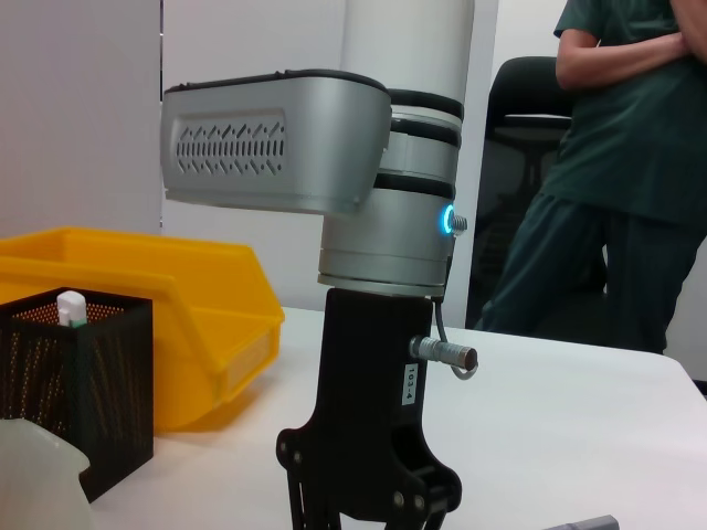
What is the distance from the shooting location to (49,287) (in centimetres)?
48.2

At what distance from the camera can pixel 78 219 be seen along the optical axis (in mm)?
710

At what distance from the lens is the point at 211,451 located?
47.0cm

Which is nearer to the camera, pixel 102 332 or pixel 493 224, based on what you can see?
pixel 102 332

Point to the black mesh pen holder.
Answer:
[77,387]

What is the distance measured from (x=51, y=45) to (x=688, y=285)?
2.460m

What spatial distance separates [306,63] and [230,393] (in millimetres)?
467

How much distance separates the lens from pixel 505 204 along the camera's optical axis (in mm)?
2341

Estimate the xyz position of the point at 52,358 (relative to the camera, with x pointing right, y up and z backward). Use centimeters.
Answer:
(-16.2, -5.0, -37.7)

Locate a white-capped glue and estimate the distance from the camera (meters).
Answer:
[72, 308], 0.374 meters

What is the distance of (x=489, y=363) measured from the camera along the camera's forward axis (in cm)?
67.8

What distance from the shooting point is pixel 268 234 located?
0.857m

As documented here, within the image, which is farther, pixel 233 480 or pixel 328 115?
pixel 233 480

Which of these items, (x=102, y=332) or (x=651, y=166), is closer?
(x=102, y=332)

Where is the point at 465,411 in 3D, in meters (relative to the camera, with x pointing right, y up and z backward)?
(0.100, -0.120, -0.560)

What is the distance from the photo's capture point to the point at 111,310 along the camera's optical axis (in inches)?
17.57

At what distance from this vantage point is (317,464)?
0.933 feet

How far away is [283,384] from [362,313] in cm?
34.4

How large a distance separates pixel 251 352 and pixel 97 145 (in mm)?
340
